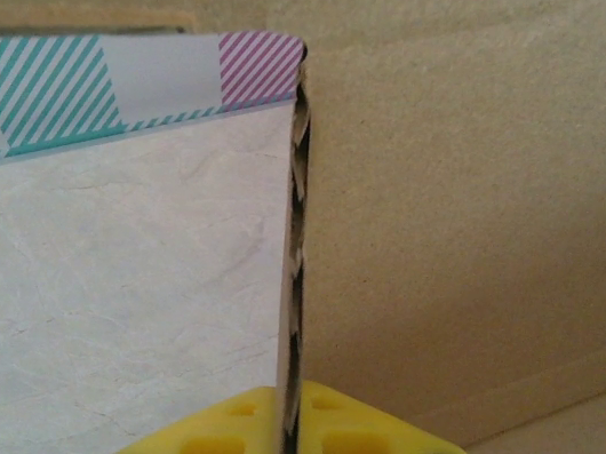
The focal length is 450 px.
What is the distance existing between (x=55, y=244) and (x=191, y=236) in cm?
8.6

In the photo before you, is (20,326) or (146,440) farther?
(20,326)

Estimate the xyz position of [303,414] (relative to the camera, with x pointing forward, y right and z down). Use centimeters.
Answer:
(7.5, 0.0, 3.2)

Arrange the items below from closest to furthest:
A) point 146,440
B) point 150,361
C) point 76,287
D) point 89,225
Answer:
point 146,440, point 150,361, point 76,287, point 89,225

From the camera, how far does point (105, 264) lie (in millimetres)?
269

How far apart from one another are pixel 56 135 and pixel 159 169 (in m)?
0.100

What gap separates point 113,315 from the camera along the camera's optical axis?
248 mm

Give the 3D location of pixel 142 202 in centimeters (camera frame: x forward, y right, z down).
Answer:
(30.4, -11.1, -1.6)

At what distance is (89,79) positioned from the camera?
33.0 cm

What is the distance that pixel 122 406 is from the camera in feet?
0.711

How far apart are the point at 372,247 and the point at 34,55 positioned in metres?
0.311

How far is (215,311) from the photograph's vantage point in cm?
25.7

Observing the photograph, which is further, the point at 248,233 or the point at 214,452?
the point at 248,233

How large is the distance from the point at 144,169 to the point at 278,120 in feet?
0.387

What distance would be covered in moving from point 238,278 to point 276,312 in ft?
0.107

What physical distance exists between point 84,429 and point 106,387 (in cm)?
2.2

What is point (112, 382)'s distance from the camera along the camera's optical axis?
22.4 centimetres

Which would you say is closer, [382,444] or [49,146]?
[382,444]

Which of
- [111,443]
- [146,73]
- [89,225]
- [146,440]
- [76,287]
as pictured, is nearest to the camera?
[146,440]

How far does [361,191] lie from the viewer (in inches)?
3.47

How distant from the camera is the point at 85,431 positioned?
207 mm

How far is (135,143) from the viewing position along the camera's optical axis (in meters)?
0.341

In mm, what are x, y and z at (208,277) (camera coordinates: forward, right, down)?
(271, -58, 31)
